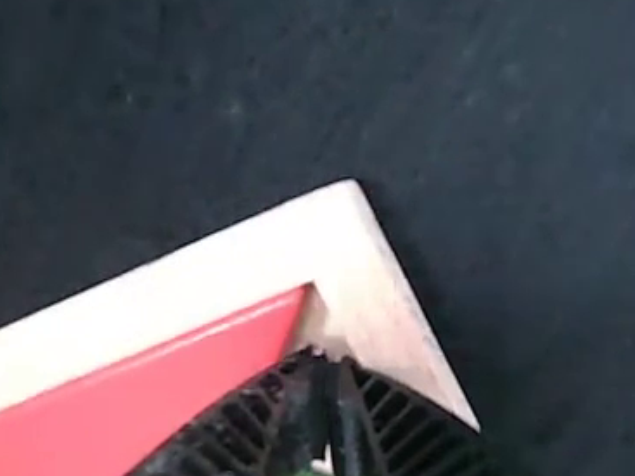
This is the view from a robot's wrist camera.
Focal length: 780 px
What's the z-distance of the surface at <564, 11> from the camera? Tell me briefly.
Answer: 0.094 m or so.
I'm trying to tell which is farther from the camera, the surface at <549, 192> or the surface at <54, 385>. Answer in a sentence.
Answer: The surface at <54, 385> sits farther back.
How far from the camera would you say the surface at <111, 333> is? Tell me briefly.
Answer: Approximately 0.126 m.
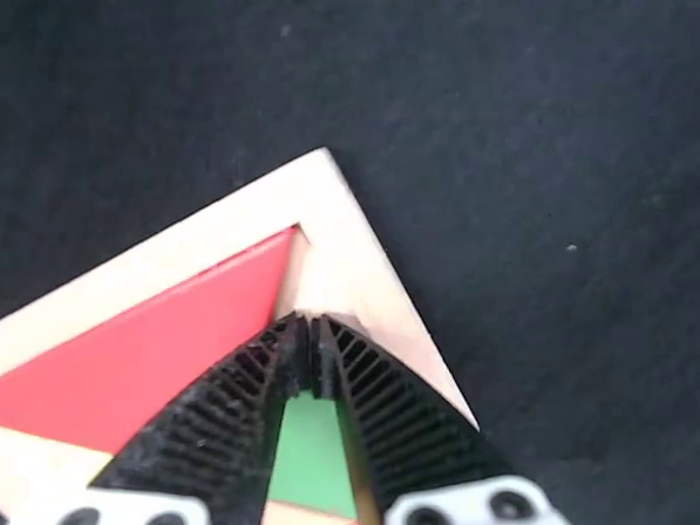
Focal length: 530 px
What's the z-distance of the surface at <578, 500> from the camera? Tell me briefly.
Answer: 0.149 m or so.
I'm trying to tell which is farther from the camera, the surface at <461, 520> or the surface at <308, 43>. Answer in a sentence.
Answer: The surface at <308, 43> sits farther back.
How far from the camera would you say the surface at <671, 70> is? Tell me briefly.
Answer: Approximately 0.101 m.
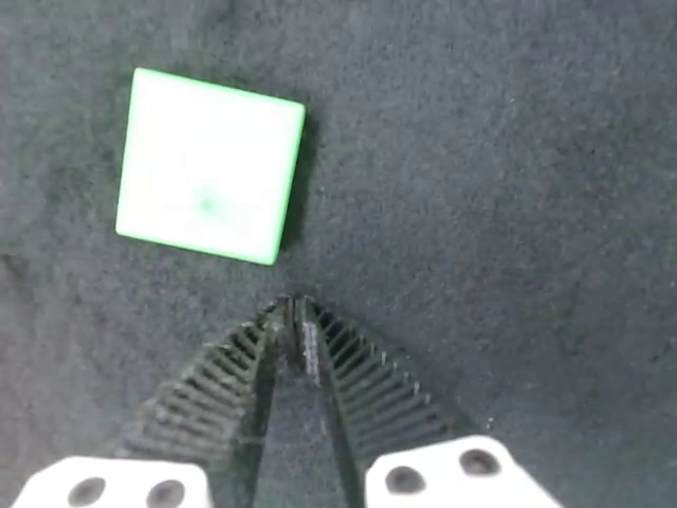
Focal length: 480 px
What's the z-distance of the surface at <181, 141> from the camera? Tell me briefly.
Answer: 0.102 m or so.
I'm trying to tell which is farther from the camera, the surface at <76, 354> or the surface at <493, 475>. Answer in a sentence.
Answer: The surface at <76, 354> sits farther back.
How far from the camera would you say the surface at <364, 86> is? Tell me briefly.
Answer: Approximately 0.110 m.
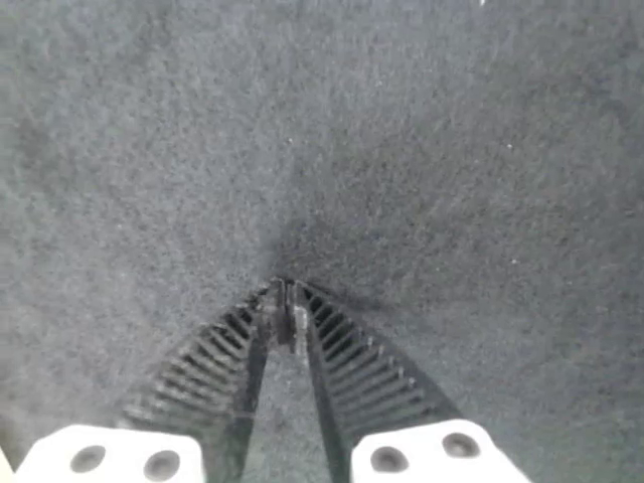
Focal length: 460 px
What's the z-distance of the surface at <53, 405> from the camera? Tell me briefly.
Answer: 0.134 m or so.
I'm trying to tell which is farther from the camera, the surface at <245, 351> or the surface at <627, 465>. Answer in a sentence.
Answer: The surface at <627, 465> sits farther back.
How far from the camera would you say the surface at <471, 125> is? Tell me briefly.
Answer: Approximately 0.103 m.
